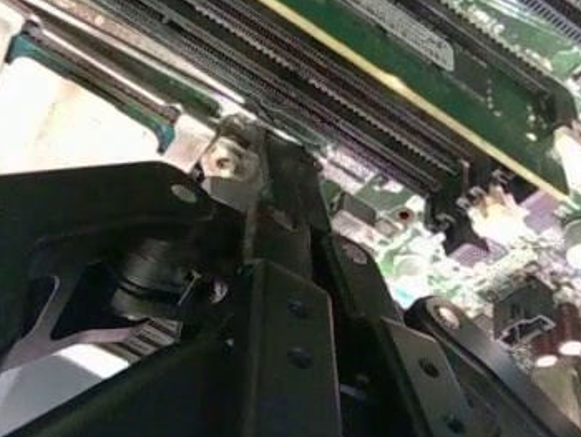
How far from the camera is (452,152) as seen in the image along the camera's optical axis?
0.148m

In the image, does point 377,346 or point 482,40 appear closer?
point 377,346

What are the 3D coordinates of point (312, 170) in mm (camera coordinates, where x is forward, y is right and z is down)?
(150, 5, -11)

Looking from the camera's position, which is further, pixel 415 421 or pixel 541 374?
pixel 541 374

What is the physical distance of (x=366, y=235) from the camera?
16.8 centimetres

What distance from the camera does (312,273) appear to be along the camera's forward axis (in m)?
0.125

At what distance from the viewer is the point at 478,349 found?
0.119 meters

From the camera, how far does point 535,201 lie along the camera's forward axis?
13.3cm

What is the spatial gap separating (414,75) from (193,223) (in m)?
0.045

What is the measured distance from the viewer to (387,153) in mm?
151

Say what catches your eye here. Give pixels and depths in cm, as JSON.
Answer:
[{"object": "cpu", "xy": [43, 118], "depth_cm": 15.6}]

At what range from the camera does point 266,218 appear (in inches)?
4.94

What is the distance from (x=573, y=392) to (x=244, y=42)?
4.97 inches

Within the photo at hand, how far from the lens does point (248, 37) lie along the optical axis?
13.8 cm

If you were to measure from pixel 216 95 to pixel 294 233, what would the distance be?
44 mm

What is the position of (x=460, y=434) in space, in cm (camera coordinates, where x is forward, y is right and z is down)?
(8.6, 2.1, 2.7)

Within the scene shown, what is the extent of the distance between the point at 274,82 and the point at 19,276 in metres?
0.080

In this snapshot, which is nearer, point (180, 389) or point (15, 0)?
point (180, 389)
